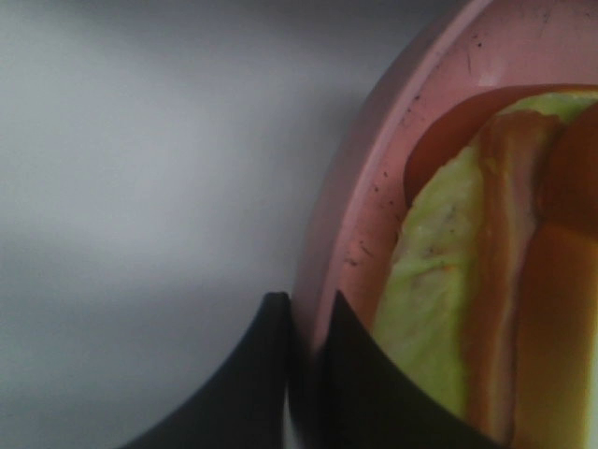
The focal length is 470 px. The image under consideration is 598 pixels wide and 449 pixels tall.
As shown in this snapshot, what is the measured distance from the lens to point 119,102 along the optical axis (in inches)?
7.70

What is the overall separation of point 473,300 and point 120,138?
0.503 ft

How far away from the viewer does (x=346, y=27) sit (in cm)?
24.9

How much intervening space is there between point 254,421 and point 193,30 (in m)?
0.183

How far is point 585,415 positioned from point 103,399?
0.617 feet

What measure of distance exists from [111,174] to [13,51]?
0.056 m

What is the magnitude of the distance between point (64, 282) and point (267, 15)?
0.151 meters

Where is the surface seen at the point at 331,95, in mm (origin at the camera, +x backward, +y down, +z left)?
(-250, -59, -17)

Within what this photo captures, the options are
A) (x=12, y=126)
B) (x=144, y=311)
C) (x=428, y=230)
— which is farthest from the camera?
(x=144, y=311)

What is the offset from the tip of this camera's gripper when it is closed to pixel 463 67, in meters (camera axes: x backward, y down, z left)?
(-0.002, -0.067, -0.043)

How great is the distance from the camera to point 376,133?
0.303ft

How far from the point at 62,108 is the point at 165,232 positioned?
0.217 feet

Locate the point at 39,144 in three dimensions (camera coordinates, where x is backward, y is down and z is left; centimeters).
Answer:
(-18.2, -2.4, 10.0)

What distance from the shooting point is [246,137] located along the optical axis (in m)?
0.228

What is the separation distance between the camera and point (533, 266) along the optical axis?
111 mm

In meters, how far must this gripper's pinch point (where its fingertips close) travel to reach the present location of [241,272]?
0.121

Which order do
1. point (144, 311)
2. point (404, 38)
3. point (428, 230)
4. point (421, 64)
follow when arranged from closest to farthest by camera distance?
point (421, 64)
point (428, 230)
point (144, 311)
point (404, 38)

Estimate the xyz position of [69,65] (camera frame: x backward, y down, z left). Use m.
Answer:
(-0.185, -0.055, 0.090)

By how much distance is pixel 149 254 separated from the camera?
0.693ft

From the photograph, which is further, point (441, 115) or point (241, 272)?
point (241, 272)

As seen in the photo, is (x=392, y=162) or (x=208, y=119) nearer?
(x=392, y=162)

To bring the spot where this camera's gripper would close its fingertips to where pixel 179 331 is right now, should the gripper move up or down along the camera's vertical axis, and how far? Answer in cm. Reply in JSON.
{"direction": "down", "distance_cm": 2.9}

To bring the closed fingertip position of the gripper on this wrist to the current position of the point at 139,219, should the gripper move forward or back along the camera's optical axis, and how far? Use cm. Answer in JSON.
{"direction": "forward", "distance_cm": 8.6}

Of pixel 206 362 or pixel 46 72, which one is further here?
pixel 206 362

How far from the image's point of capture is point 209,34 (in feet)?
0.695

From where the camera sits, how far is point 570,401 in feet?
0.353

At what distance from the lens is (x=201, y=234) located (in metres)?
0.223
